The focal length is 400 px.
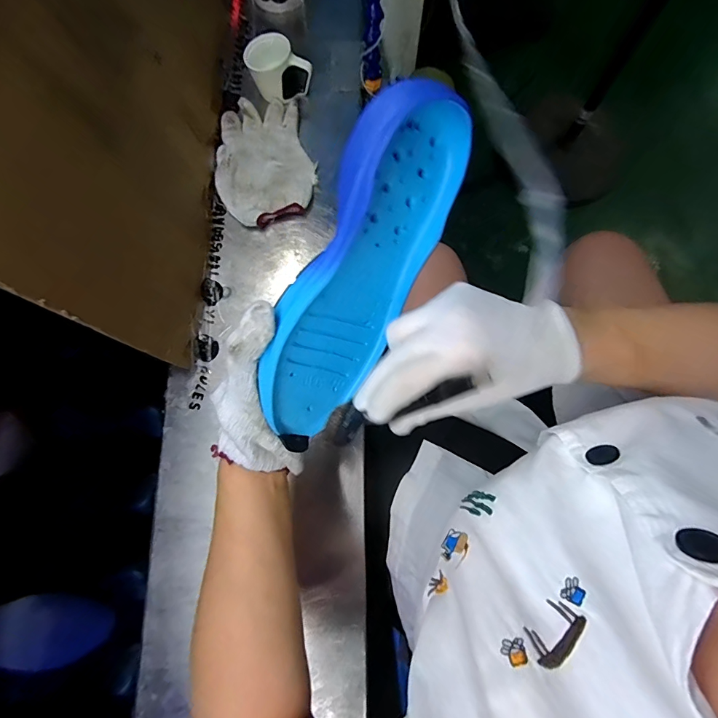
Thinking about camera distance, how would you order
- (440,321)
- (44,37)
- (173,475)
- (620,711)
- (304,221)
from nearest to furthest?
(620,711)
(440,321)
(44,37)
(173,475)
(304,221)

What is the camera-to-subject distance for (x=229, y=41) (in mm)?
598

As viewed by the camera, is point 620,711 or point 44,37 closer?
point 620,711

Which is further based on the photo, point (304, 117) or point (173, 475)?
point (304, 117)

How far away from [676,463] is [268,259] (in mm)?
476

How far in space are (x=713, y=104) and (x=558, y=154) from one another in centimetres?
85.1

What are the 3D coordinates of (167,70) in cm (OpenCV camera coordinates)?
(-20.7, -31.1, 43.6)

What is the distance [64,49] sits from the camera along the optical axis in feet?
0.985

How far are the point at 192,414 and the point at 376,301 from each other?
0.306 meters

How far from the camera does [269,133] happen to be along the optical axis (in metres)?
0.561

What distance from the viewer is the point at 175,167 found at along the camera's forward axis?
46.8 centimetres

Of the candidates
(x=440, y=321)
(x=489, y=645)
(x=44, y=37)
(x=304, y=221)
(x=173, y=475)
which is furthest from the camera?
(x=304, y=221)

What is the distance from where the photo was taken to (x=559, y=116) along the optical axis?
55.01 inches

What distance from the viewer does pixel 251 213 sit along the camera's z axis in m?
0.537

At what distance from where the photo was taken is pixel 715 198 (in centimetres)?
161.5

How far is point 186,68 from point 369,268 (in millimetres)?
385

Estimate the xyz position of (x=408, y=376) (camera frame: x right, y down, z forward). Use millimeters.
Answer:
(31, 11, 248)

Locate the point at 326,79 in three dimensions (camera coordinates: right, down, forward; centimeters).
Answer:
(-4.8, -41.5, 60.0)

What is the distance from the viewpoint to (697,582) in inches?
5.94

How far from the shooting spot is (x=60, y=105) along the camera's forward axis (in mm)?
300

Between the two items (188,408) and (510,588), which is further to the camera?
(188,408)

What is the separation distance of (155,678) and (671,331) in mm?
607

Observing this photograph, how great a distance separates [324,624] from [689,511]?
1.406 ft
